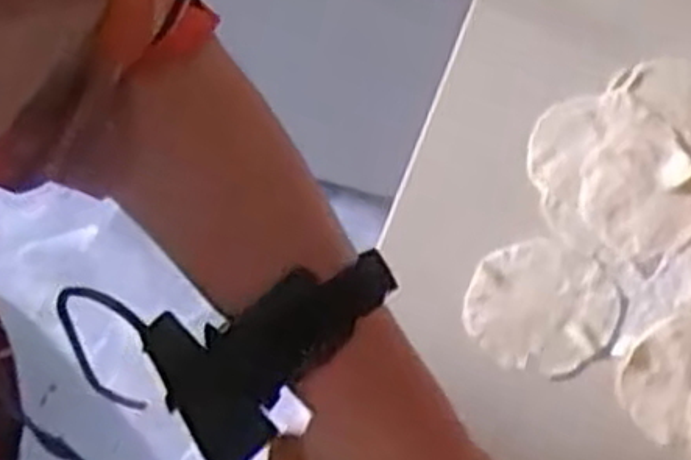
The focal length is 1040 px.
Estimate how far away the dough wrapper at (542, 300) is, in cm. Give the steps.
Endpoints: (462, 307), (624, 307)
True size ≈ 9.2 cm
Apparent size = 624 - 462 = 162 px
Distance = focal length * true size / apparent size = 1040 * 9.2 / 162 = 59.1 cm
